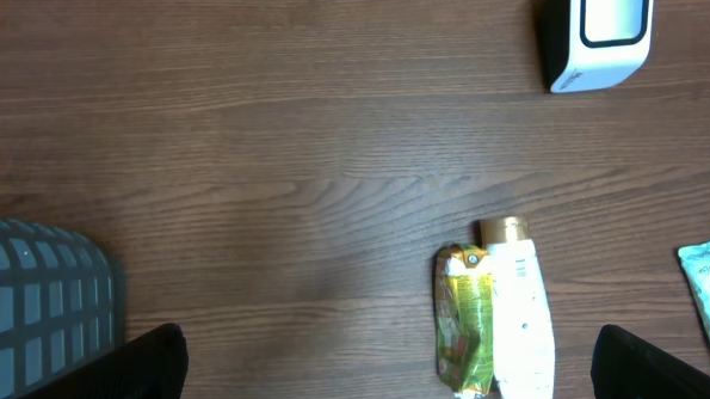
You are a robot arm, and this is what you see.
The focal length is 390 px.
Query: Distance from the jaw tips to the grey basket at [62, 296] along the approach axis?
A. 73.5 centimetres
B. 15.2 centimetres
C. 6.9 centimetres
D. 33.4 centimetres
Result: B.
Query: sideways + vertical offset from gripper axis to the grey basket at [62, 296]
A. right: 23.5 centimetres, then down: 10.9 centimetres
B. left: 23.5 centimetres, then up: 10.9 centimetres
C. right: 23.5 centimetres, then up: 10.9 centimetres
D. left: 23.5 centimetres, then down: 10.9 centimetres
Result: D.
